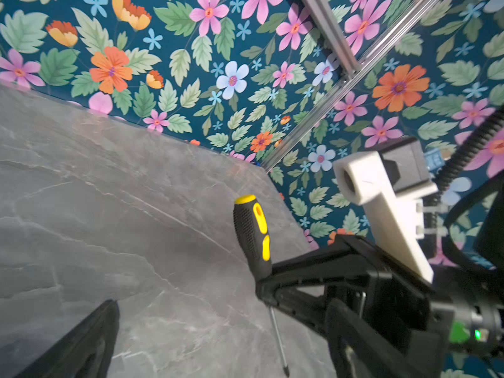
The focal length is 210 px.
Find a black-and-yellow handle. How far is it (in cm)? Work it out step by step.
Location: (249, 217)
Edge pixels: (243, 196), (264, 278)
Apparent size = √((264 - 243)² + (278 - 196)²) = 85 px
Actual size ≈ 6.3 cm
Distance = focal length × actual size / apparent size = 210 × 6.3 / 85 = 15.6 cm
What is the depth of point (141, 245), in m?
0.304
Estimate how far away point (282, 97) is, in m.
0.635
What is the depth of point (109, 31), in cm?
36.0
